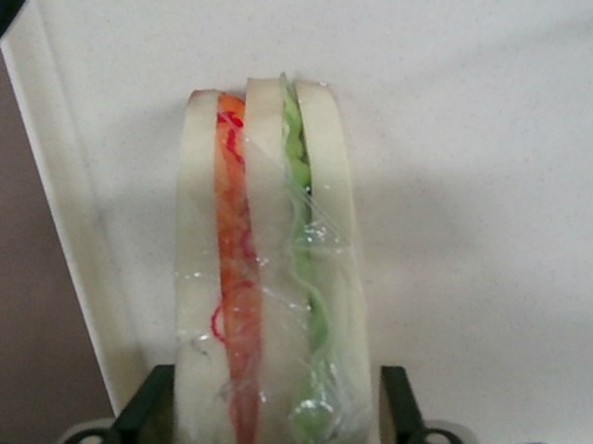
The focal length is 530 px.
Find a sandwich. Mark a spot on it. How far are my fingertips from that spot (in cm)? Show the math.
Where the fingertips would meet: at (282, 387), depth ≈ 16.3 cm
Sandwich: at (271, 294), depth ≈ 13.2 cm
Forward = object depth - fingertip depth = 13.2 - 16.3 = -3.1 cm
Right of the fingertips ≈ 0.0 cm
Down from the fingertips ≈ -3.3 cm
Straight-line distance = √(forward² + right² + down²) = √((-3.1)² + 0.0² + (-3.3)²) = 4.5 cm
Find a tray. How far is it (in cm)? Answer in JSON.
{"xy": [537, 88], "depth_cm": 16.6}
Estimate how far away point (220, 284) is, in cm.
13.5
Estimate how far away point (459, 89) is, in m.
0.169
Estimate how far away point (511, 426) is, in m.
0.196
